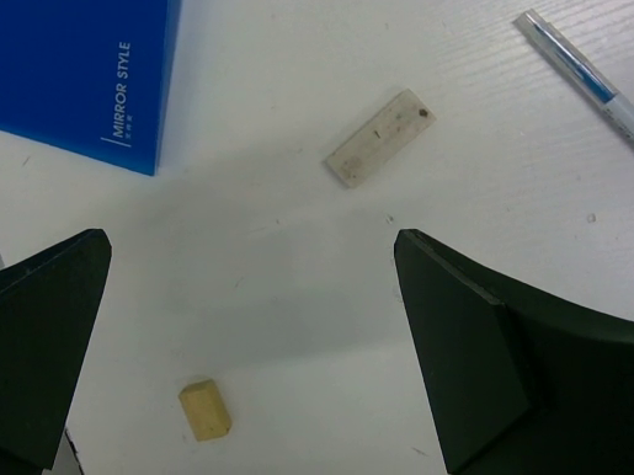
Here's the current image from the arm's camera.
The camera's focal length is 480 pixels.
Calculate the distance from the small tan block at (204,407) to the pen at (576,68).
roughly 27 cm
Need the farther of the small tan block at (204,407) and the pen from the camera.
the small tan block
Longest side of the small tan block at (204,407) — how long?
roughly 3 cm
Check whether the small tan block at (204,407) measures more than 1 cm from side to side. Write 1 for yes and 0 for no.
1
